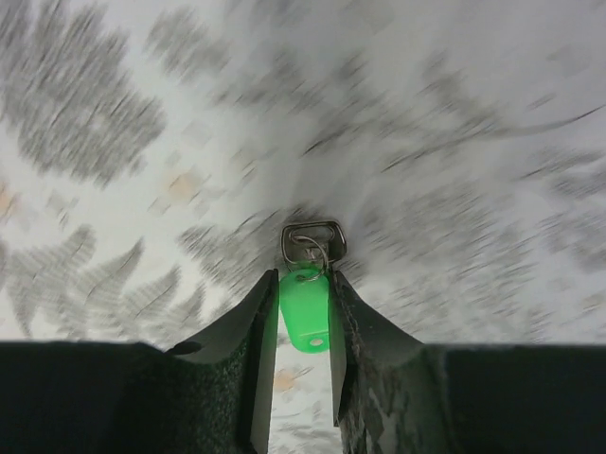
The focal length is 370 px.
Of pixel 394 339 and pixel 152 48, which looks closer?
pixel 394 339

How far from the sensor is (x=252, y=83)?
0.363 feet

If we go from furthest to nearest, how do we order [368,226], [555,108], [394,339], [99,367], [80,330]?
[80,330] > [368,226] > [555,108] > [394,339] > [99,367]

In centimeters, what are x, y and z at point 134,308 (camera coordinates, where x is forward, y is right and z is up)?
(17.7, -8.2, -3.7)

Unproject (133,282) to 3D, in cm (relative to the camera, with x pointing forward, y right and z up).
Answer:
(16.6, -7.8, -2.3)

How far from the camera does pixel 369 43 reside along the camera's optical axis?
10.2cm

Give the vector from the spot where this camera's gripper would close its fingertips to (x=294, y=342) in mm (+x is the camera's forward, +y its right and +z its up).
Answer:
(8, -4, -29)

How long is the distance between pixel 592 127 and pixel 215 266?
13.9cm

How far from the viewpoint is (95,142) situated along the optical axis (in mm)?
127

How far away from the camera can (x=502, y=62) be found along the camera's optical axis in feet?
0.331

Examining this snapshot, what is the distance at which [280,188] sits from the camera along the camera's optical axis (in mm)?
131

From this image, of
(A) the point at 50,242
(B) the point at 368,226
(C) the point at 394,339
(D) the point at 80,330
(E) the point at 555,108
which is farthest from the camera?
(D) the point at 80,330

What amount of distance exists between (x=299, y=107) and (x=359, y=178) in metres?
0.031

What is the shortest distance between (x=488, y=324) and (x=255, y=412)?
4.64 inches

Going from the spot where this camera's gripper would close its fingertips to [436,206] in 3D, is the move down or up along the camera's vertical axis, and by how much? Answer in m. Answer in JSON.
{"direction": "up", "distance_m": 0.027}

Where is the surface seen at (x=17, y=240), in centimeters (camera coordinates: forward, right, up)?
(15.8, -12.5, -0.4)

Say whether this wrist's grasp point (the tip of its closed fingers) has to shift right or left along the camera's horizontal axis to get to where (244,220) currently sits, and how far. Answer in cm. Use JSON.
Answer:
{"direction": "left", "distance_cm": 2.3}

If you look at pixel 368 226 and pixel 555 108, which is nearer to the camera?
pixel 555 108

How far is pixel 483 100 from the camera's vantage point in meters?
0.107

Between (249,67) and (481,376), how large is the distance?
0.337 ft

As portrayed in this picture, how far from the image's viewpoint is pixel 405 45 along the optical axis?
0.331ft

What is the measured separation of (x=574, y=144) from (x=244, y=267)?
122mm

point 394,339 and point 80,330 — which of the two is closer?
point 394,339

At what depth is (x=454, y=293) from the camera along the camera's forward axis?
151mm

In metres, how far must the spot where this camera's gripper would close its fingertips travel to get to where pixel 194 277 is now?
0.049

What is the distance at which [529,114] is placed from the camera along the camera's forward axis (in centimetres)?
10.8
